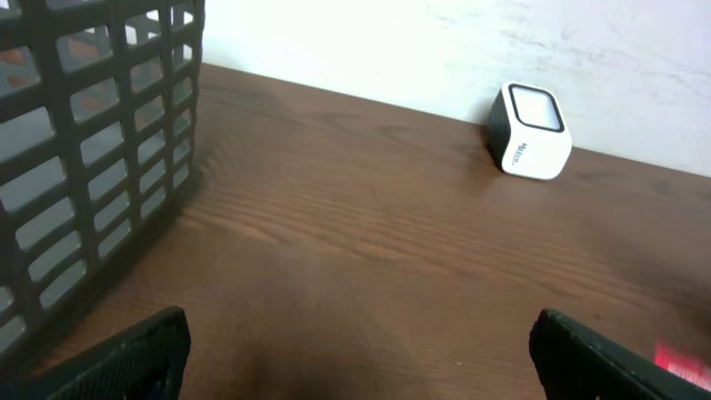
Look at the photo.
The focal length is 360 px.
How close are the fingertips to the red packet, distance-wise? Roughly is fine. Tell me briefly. Around 35 cm, I'd say.
